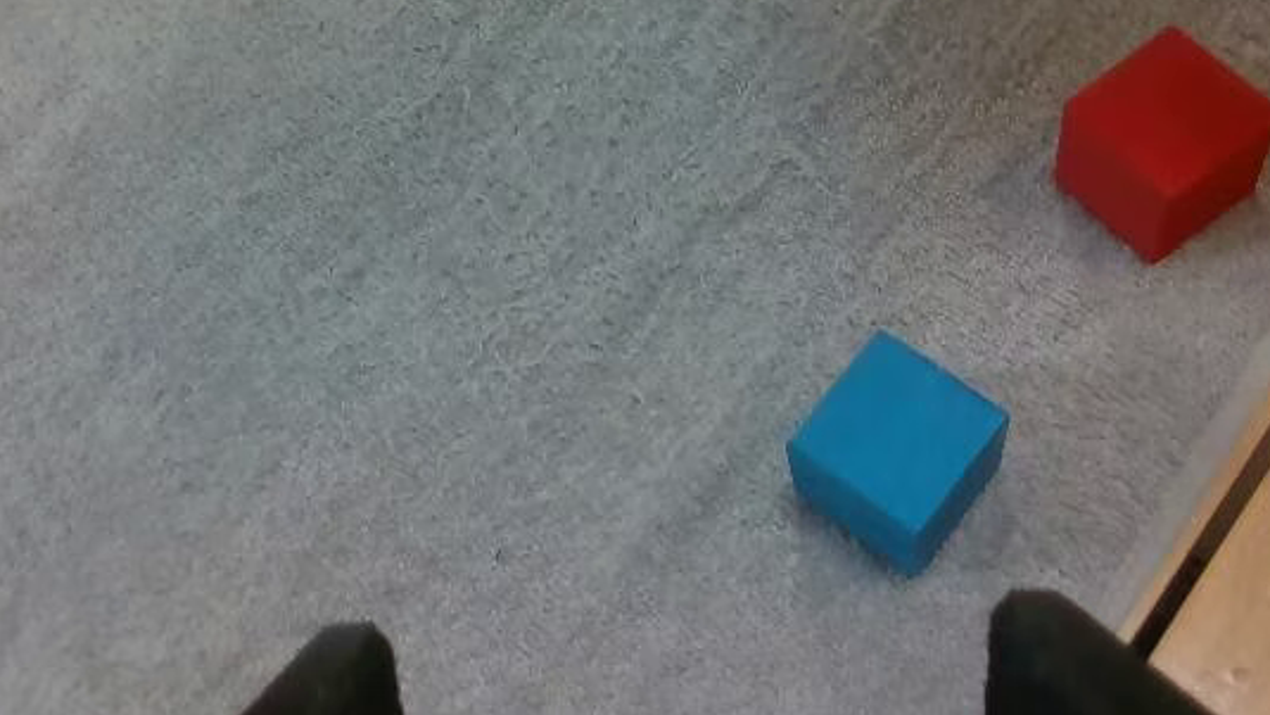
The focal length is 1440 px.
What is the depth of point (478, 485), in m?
0.419
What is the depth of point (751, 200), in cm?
44.4
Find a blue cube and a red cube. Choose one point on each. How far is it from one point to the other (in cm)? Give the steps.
Blue cube: at (898, 450), depth: about 35.7 cm
Red cube: at (1166, 136), depth: about 38.4 cm
Difference in the image plane: about 11.0 cm
Depth difference = 38.4 - 35.7 = 2.7 cm
Distance = sqrt(difference in the image plane^2 + depth difference^2) = sqrt(11.0^2 + 2.7^2) = 11.3 cm
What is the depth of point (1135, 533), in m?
0.377
